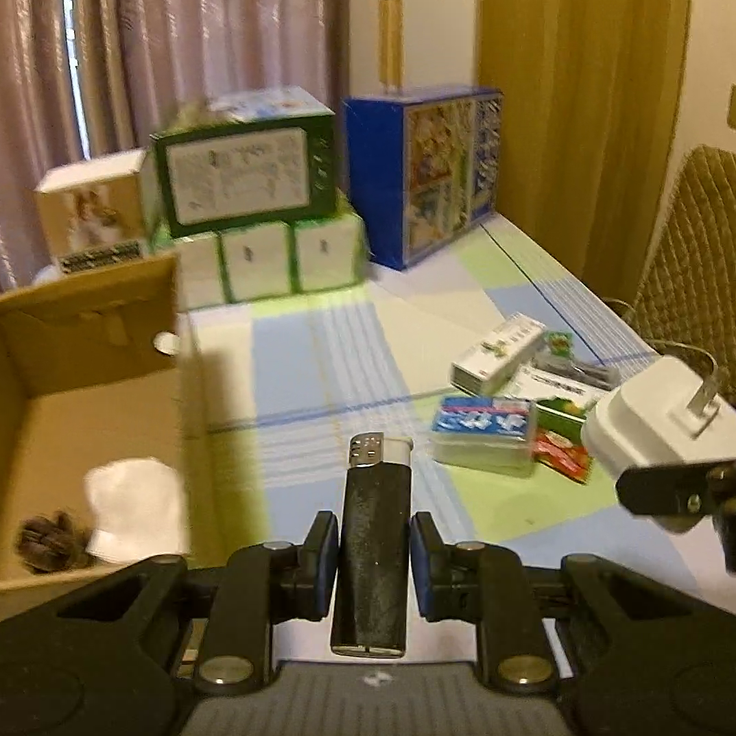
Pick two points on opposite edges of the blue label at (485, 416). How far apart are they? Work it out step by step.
Physical size ≈ 7.6 cm
Edge pixels: (437, 412), (528, 420)
Apparent size = √((528 − 437)² + (420 − 412)²) = 91 px
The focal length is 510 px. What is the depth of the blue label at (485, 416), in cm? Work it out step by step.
Distance = focal length × physical size ÷ apparent size = 510 × 7.6 ÷ 91 = 42.6 cm
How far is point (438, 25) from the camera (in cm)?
77.1
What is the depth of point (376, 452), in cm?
17.7
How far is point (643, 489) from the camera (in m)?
0.16
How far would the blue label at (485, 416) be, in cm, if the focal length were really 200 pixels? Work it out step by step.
Distance = focal length × physical size ÷ apparent size = 200 × 7.6 ÷ 91 = 16.7 cm
